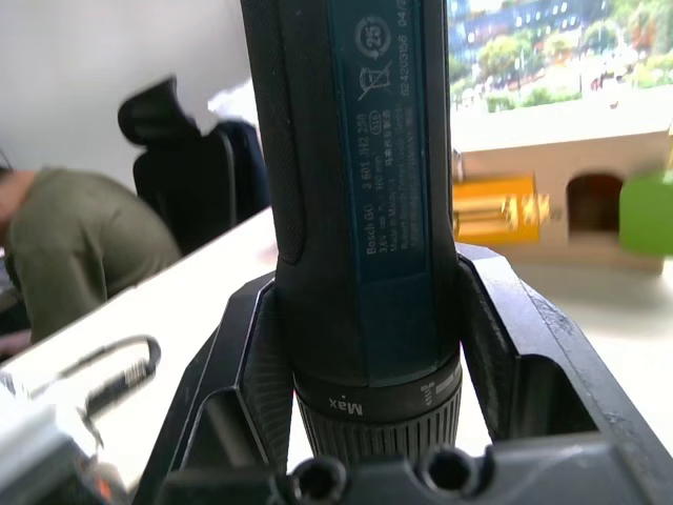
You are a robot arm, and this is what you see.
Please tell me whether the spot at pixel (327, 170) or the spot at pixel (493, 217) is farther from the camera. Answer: The spot at pixel (493, 217)
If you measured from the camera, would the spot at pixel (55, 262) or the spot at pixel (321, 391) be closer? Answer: The spot at pixel (321, 391)
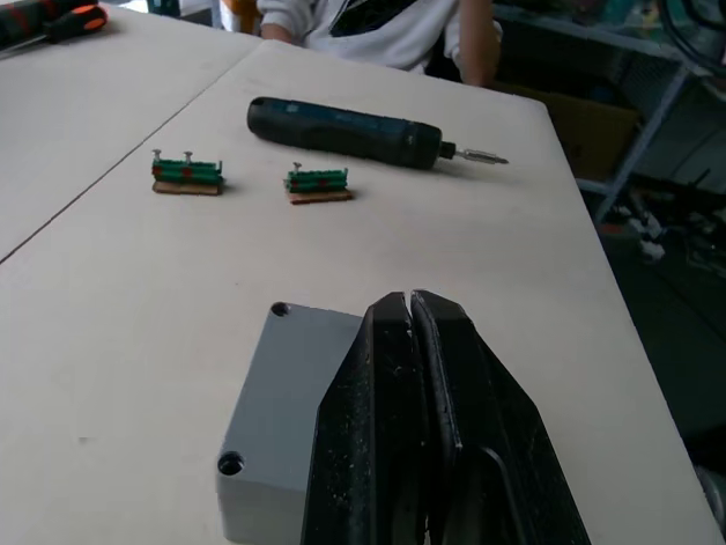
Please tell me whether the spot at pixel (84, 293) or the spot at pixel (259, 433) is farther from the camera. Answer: The spot at pixel (84, 293)
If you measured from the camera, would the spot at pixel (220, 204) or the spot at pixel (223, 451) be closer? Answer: The spot at pixel (223, 451)
